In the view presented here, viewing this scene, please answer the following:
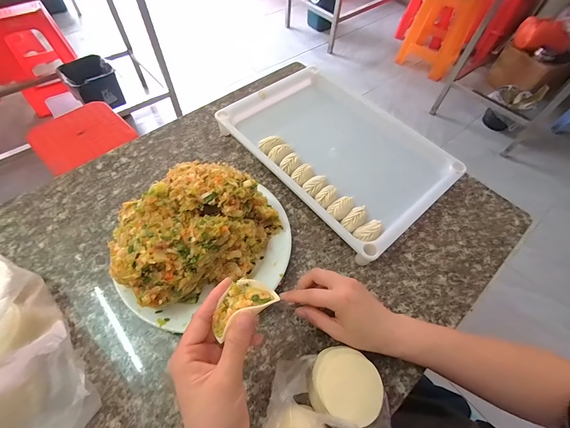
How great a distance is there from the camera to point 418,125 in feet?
5.937

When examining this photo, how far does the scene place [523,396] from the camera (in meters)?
0.302

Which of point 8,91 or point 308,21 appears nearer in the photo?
point 8,91

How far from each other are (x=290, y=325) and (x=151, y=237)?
0.683ft

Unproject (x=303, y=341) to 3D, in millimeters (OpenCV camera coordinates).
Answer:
(25, 167, 368)

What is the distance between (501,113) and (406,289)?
159.8 centimetres

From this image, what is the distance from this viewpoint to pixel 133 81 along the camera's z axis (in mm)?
1706

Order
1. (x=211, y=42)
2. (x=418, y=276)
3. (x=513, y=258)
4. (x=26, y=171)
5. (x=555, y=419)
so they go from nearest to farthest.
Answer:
1. (x=555, y=419)
2. (x=418, y=276)
3. (x=513, y=258)
4. (x=26, y=171)
5. (x=211, y=42)

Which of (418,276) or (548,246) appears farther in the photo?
(548,246)

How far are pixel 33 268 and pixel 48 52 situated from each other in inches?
82.67

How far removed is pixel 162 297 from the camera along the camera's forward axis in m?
0.335

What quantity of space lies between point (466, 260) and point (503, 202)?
14.9 cm

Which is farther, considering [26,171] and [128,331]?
[26,171]

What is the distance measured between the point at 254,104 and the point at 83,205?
0.345 m

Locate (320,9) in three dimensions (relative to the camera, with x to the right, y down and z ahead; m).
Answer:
(0.253, -1.450, 1.998)

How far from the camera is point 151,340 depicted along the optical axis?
362mm

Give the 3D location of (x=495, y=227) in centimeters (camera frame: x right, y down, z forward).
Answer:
(35.1, 2.3, 46.8)

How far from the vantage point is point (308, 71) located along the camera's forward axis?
1.970 ft

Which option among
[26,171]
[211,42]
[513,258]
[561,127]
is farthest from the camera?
[211,42]

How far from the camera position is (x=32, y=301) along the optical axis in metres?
0.346

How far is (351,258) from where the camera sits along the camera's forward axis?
1.416 ft

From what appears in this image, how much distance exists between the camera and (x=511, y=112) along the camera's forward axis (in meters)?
1.445

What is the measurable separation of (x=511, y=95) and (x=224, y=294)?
1.975m
